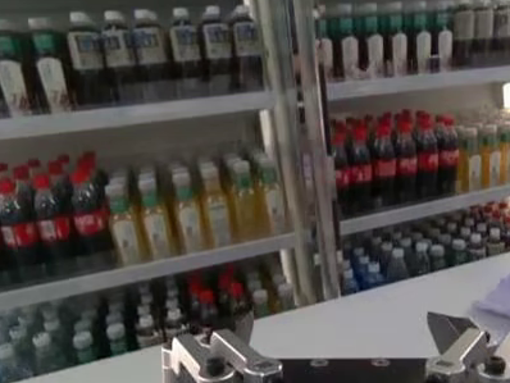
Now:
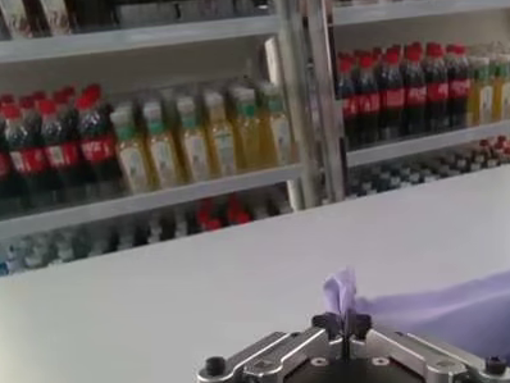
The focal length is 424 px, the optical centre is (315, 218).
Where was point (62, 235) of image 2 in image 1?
[49, 303]
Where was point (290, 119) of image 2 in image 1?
[284, 189]
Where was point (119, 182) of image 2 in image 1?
[111, 254]
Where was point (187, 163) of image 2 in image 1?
[181, 234]
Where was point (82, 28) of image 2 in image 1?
[81, 106]
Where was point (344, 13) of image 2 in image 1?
[337, 88]
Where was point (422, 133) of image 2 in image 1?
[413, 201]
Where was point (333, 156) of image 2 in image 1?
[326, 225]
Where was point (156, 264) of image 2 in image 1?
[151, 375]
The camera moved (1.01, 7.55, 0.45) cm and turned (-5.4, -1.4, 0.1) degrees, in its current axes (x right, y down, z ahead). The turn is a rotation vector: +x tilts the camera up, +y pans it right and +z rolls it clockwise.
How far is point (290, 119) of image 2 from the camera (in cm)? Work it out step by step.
In image 1: (284, 189)
Lens distortion: small
Corrected for the turn = (284, 189) rotated by (5.4, 1.4, -0.1) degrees = (294, 149)
Disparity in y = 149 − 119 = 30 px
Pixels from centre = 149 − 218 = -69 px
Depth = (focal length × move down − pixels from centre × move ahead) / disparity = (424 × 7.55 − (-69) × 0.45) / 30 = (3201.2 − (-31.05)) / 30 = 3232.25 / 30 = 107.7 cm
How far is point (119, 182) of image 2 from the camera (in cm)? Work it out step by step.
In image 1: (111, 254)
Lens distortion: small
Corrected for the turn = (111, 254) rotated by (5.4, 1.4, -0.1) degrees = (124, 214)
Disparity in y = 214 − 182 = 32 px
Pixels from centre = 214 − 218 = -4 px
Depth = (focal length × move down − pixels from centre × move ahead) / disparity = (424 × 7.55 − (-4) × 0.45) / 32 = (3201.2 − (-1.8)) / 32 = 3203 / 32 = 100.1 cm
